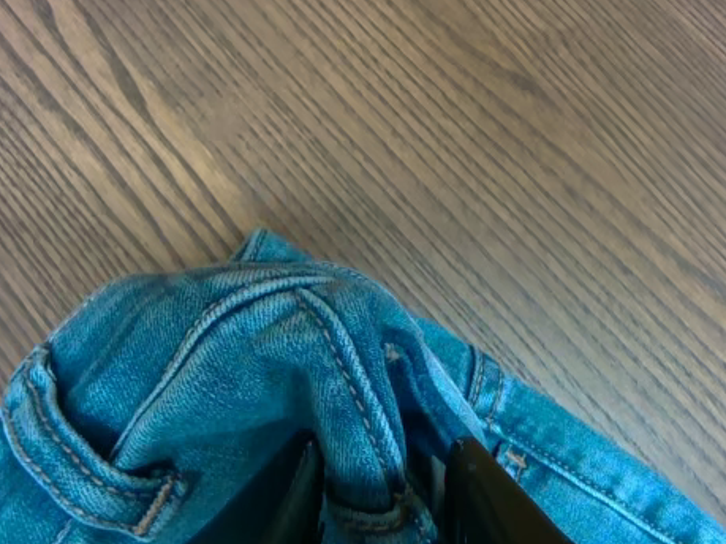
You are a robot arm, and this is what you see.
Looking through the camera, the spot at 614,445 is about 17 centimetres away.
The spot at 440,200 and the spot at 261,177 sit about 7 centimetres from each other.
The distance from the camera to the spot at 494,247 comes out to 19 centimetres.
